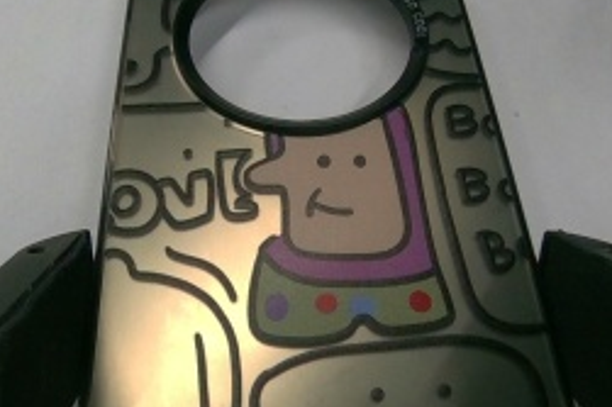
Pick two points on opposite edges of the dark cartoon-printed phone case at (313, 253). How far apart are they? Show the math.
True size ≈ 6.8 cm
Edge pixels: (101, 253), (527, 253)
Size in pixels = 527 − 101 = 426 px
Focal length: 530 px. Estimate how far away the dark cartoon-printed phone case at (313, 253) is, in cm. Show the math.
Distance = focal length × true size ÷ size in pixels = 530 × 6.8 ÷ 426 = 8.5 cm
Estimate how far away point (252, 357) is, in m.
0.08
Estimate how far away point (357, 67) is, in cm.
12.8
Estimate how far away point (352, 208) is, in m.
0.09
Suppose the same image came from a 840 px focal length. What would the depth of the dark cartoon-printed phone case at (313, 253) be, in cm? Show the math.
Distance = focal length × true size ÷ size in pixels = 840 × 6.8 ÷ 426 = 13.4 cm
